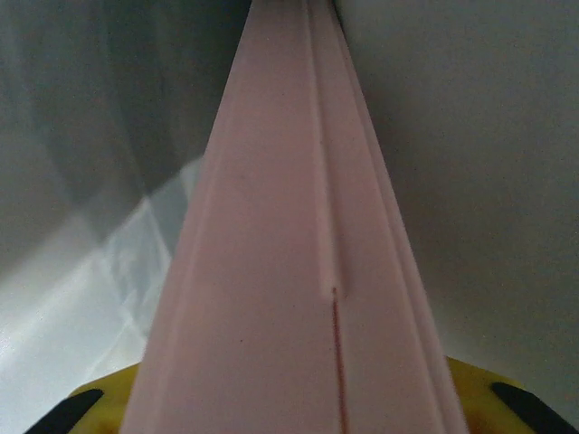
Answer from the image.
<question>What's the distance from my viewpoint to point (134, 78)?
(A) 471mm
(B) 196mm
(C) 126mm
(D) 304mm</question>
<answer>B</answer>
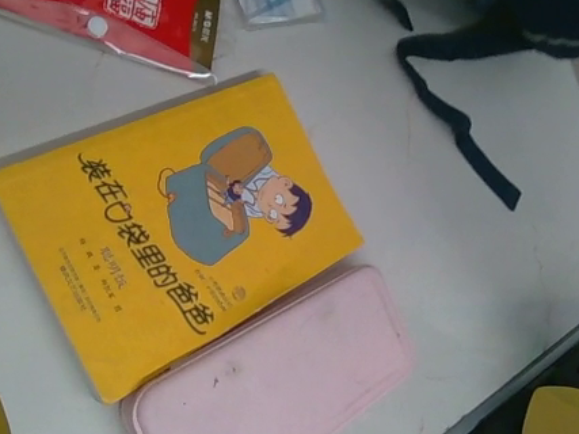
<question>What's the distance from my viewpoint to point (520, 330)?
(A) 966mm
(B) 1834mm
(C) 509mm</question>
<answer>C</answer>
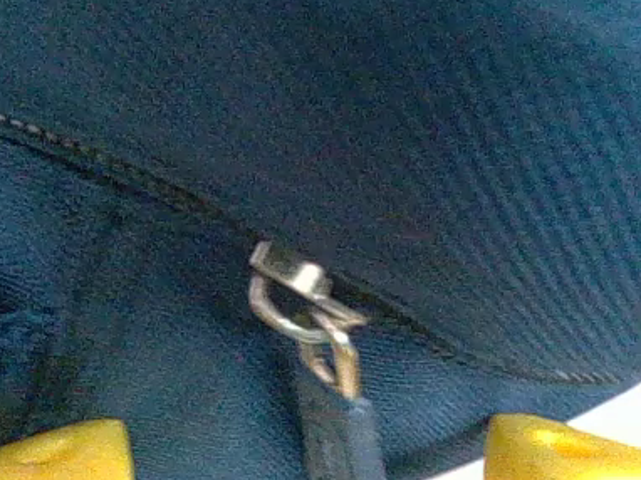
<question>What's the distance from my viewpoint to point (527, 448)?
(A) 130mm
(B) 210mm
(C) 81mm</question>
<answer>C</answer>
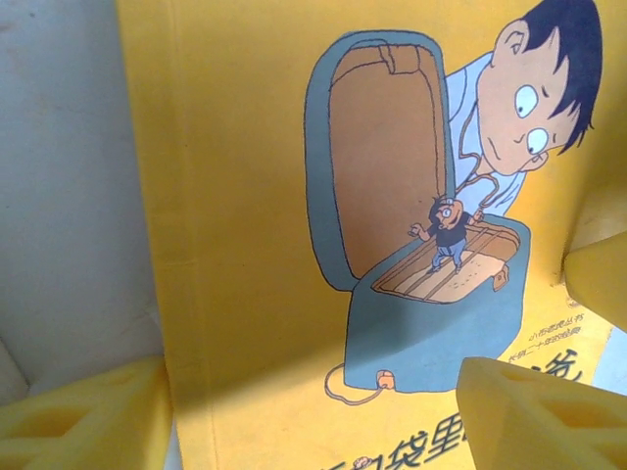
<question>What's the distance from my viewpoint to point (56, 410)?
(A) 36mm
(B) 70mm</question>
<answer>B</answer>
